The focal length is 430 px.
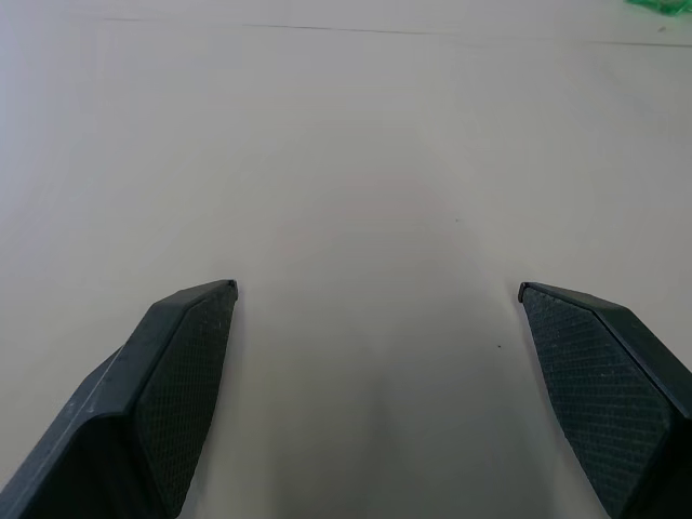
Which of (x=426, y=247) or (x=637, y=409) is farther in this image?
(x=426, y=247)

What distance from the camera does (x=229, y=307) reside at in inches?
3.49

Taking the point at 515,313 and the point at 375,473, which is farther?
the point at 515,313

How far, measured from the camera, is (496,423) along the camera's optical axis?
8.9 cm

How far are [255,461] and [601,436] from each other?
6.2cm

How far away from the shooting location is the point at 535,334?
92mm

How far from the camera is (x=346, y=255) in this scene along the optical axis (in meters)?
0.117

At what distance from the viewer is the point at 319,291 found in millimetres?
109

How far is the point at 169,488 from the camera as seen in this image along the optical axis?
0.209 ft

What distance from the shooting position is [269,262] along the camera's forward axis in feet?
0.370

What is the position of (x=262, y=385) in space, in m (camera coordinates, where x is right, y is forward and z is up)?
(-0.018, 0.093, -0.027)

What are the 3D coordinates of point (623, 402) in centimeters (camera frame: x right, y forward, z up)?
(4.2, 6.4, -2.2)

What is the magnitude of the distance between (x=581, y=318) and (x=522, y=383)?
0.026 meters

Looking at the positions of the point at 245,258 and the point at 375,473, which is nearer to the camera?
the point at 375,473

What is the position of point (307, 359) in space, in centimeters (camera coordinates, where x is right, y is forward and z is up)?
(-0.9, 9.8, -2.3)

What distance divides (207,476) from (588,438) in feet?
0.229

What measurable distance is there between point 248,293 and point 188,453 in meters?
0.044

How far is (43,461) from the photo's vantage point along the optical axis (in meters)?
0.052

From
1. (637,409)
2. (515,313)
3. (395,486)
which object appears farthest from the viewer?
(515,313)

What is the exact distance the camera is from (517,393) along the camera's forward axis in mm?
94

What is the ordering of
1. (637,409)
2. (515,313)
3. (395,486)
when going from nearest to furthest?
1. (637,409)
2. (395,486)
3. (515,313)

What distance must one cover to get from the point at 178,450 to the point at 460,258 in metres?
0.084

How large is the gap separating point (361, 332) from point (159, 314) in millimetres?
48
